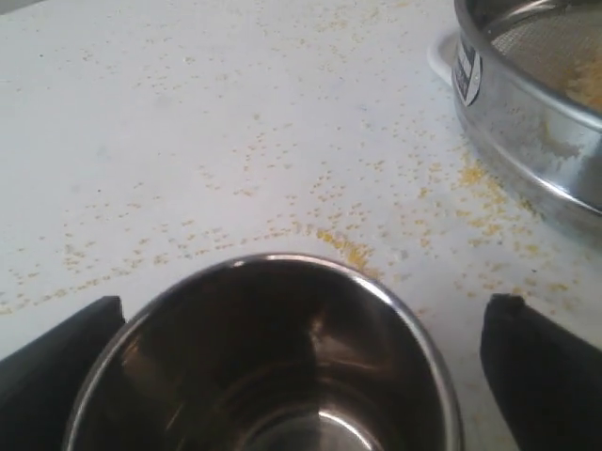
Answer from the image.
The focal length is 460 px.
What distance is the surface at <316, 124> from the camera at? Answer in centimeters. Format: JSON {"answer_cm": 24.8}
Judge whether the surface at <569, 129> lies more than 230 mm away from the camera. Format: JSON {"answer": false}
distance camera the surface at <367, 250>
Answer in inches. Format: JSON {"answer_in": 7.4}
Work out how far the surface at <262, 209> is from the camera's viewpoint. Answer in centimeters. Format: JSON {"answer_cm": 21.2}
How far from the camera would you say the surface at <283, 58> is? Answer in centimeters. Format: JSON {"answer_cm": 29.9}
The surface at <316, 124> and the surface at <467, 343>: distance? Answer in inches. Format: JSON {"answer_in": 5.4}
